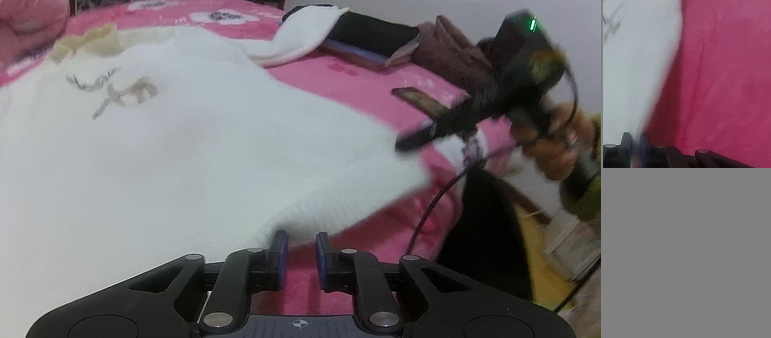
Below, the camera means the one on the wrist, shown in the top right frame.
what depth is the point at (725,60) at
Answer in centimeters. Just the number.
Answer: 20.0
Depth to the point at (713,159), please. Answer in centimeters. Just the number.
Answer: 8.3
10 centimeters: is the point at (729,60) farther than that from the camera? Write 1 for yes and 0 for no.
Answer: 1
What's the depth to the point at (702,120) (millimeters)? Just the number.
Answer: 176
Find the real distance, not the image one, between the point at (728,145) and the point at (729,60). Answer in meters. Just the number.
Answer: 0.086
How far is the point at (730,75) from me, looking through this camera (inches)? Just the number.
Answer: 7.4
